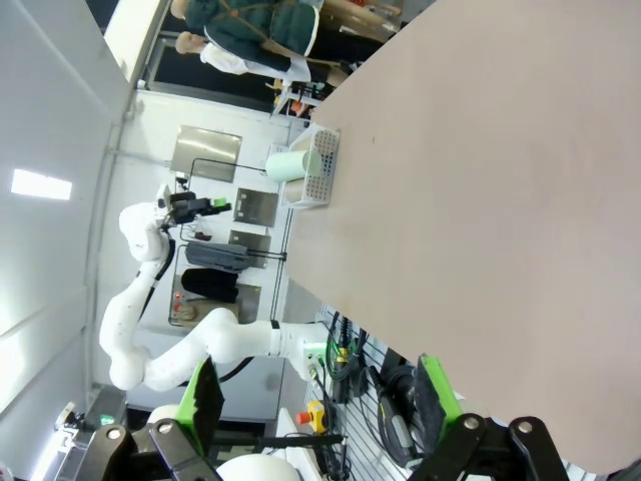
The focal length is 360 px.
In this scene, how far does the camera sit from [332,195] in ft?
2.92

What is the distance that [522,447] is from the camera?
2.95 inches

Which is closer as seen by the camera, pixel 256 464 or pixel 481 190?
pixel 256 464

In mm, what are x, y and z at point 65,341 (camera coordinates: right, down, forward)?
(-2612, 882, 2995)

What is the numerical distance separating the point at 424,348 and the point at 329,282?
39.7 centimetres

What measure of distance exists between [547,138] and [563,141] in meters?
0.02

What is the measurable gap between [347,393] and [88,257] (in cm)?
364.6

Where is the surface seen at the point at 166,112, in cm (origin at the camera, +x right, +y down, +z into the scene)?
(-183.6, -167.6, 382.4)

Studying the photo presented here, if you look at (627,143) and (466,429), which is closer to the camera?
(466,429)

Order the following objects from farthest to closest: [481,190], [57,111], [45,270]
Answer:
1. [45,270]
2. [57,111]
3. [481,190]

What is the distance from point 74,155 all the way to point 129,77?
138.5cm

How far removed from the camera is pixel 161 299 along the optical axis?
3.98m

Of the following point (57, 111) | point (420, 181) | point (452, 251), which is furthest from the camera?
point (57, 111)

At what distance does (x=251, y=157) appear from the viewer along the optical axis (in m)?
4.18

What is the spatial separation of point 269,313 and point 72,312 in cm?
234.5

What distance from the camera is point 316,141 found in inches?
34.20

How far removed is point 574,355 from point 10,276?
2826 mm

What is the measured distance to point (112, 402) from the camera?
3.75m

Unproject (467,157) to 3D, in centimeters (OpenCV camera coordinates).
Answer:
(18.0, -12.0, 41.9)

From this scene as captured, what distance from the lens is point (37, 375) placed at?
7.685 feet

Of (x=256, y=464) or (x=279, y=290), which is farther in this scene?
(x=279, y=290)

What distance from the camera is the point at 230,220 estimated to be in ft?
13.75

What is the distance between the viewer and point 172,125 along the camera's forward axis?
152.01 inches
